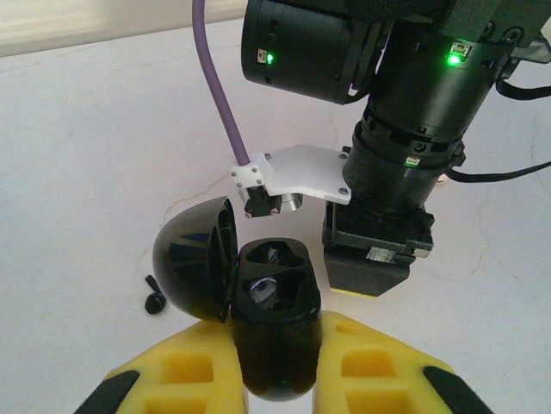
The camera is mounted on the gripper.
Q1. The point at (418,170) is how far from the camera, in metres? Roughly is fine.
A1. approximately 0.19 m

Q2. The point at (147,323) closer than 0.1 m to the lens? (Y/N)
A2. N

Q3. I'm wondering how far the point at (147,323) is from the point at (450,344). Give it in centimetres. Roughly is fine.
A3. approximately 24 cm

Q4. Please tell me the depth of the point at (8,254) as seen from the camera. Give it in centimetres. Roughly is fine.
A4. approximately 27 cm

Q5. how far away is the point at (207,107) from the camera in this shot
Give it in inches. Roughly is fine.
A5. approximately 16 in

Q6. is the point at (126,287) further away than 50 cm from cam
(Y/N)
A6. N

